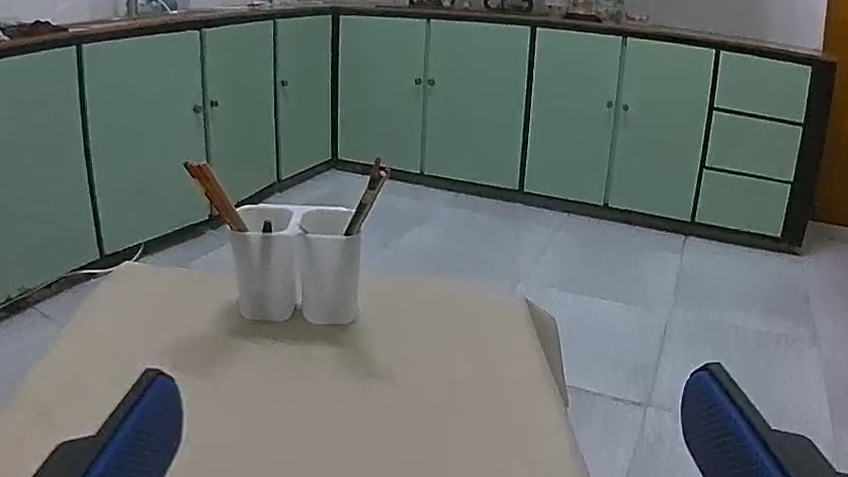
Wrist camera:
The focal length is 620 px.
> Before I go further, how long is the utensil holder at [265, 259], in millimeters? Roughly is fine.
Roughly 136 mm
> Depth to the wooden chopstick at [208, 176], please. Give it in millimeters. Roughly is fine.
Roughly 609 mm
